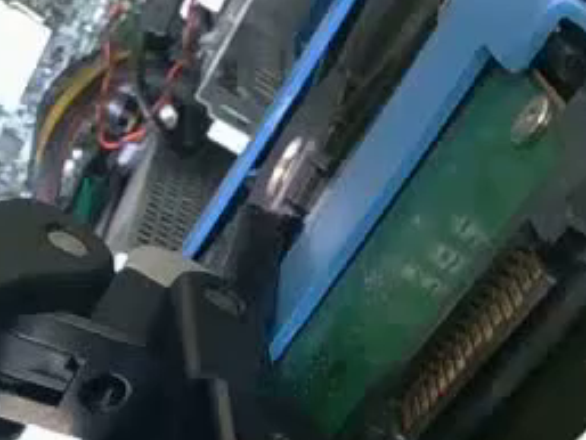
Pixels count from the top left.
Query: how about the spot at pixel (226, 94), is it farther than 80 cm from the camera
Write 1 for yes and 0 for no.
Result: 0
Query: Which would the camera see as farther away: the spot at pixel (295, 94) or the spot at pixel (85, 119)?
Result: I'd go with the spot at pixel (85, 119).
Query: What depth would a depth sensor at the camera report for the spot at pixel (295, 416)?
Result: The spot at pixel (295, 416) sits about 9.6 cm away.
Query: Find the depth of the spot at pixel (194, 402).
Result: 9.5 cm.
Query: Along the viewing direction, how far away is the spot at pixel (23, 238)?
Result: The depth is 10.5 cm.
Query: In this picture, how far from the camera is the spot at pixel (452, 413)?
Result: Close to 9.8 cm.
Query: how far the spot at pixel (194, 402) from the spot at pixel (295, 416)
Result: Around 1.1 cm.
